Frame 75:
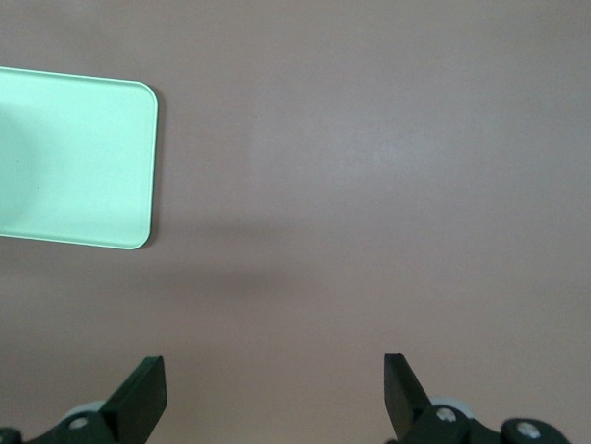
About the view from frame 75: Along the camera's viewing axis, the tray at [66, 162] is 60.1 cm out.
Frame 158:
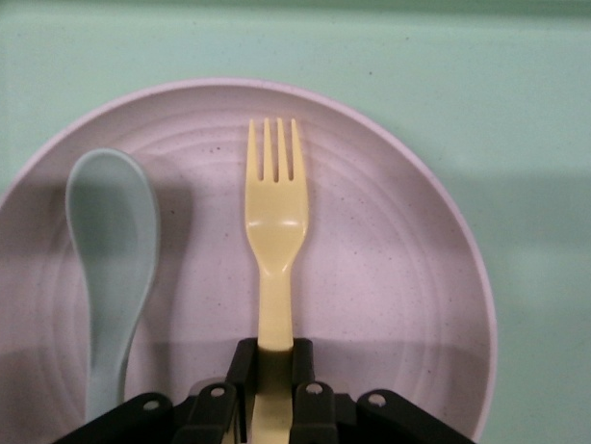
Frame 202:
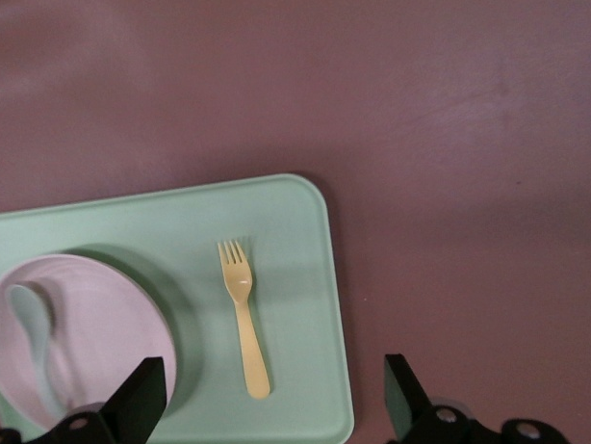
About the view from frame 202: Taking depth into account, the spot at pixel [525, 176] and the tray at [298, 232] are 18.5 cm apart.
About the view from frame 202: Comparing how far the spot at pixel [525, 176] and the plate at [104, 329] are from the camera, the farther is the plate at [104, 329].
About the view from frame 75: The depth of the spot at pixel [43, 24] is 58.2 cm.
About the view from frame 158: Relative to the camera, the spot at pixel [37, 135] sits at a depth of 15.8 cm.
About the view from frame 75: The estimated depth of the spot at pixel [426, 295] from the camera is 61.0 cm.
